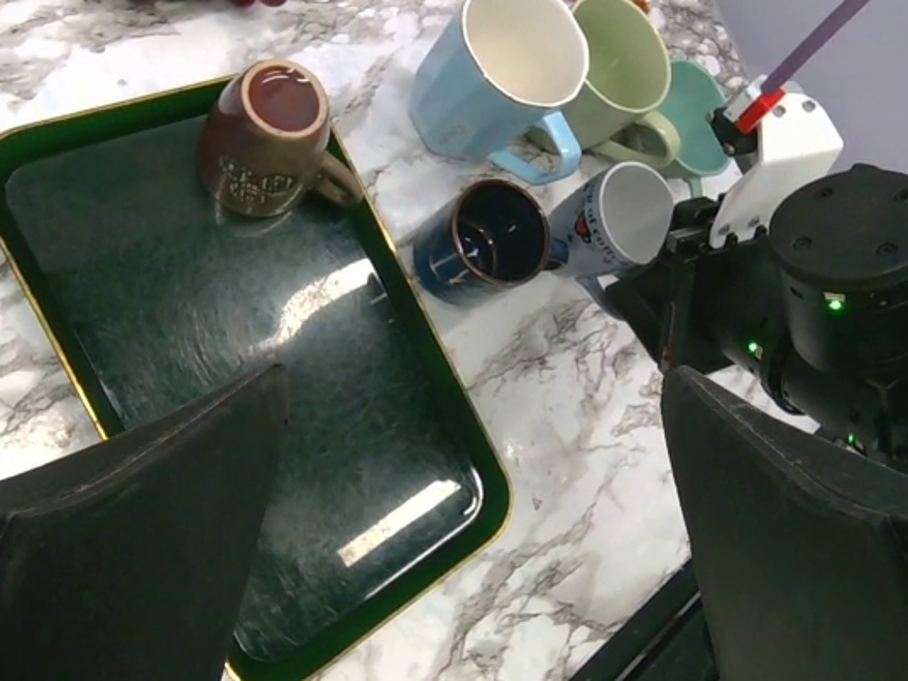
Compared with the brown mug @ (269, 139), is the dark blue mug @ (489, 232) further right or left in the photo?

right

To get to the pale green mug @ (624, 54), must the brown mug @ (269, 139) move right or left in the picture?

right

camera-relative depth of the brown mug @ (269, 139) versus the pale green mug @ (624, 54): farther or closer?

closer

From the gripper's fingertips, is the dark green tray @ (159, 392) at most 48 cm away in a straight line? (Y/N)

Y.

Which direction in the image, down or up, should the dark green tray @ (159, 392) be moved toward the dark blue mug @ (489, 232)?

up

